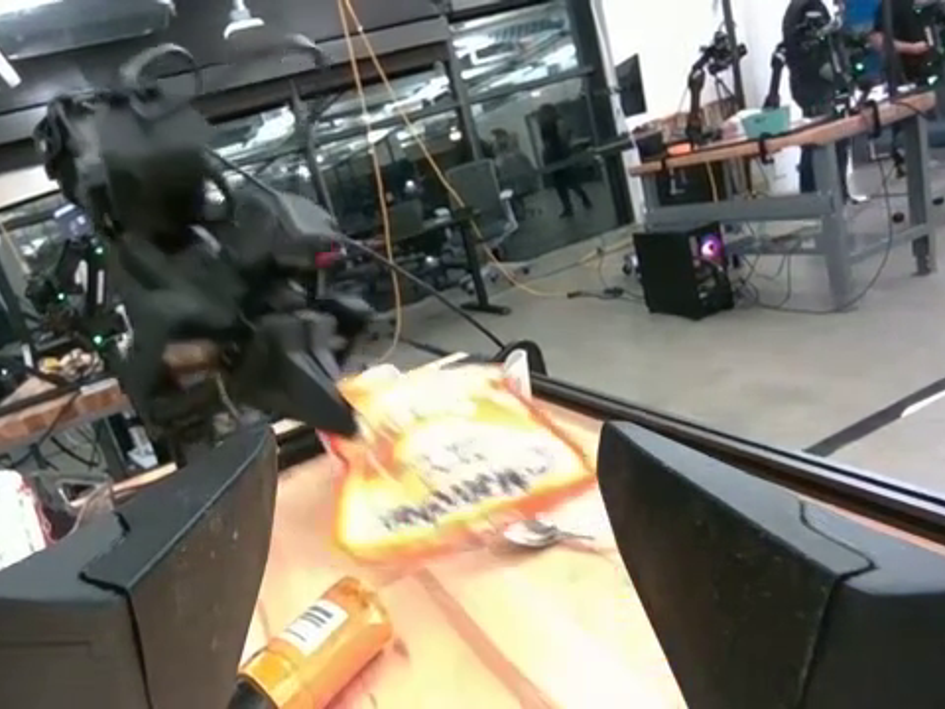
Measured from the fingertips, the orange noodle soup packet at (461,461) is 210 millimeters away.
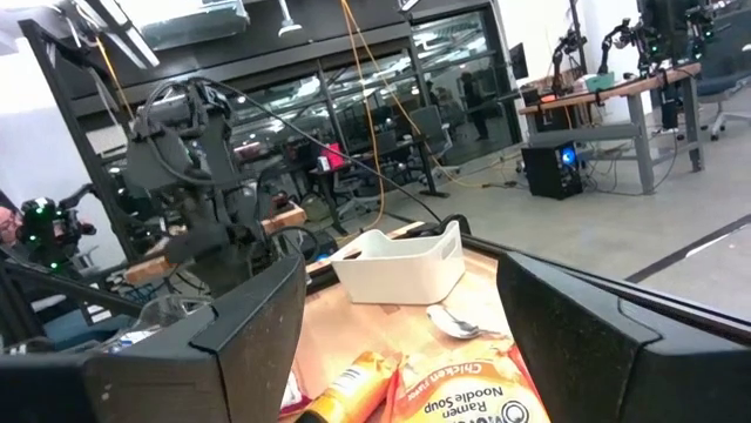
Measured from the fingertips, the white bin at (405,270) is 444 millimeters away.
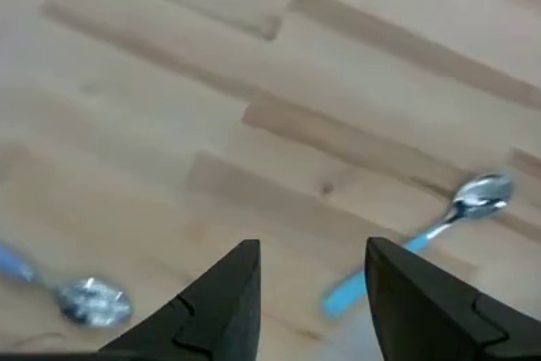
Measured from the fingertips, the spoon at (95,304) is 267 millimeters away.
